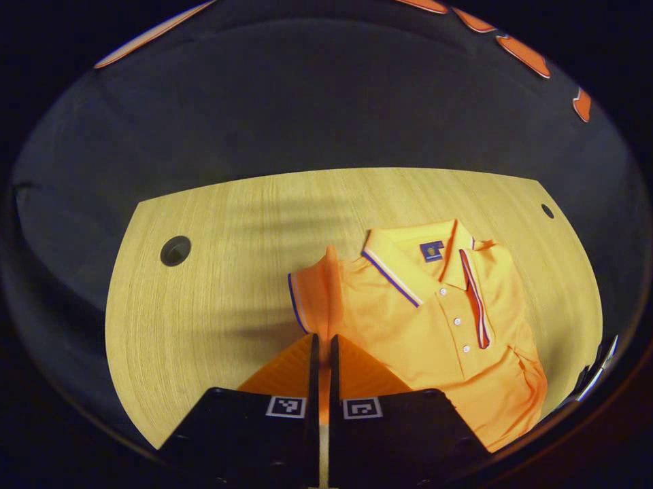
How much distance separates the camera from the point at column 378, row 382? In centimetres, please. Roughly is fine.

Roughly 8 cm

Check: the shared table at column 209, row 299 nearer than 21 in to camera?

Yes

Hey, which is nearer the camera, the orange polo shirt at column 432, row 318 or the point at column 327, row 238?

The orange polo shirt at column 432, row 318

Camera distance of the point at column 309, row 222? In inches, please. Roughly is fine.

Roughly 13 in

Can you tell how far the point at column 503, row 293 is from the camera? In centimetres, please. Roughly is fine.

Roughly 24 cm

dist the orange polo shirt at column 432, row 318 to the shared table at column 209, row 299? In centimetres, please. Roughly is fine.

Roughly 28 cm

